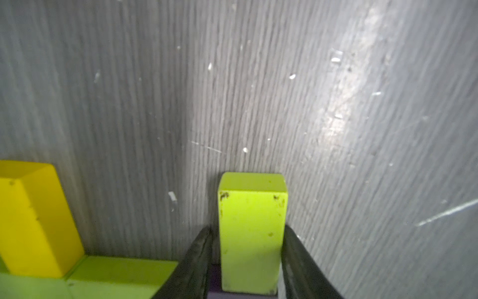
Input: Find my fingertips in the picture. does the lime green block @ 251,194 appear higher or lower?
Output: Higher.
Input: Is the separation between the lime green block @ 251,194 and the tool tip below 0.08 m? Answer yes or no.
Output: Yes.
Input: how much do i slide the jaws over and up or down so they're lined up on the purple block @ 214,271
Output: 0.017 m to the left / 0.021 m down.
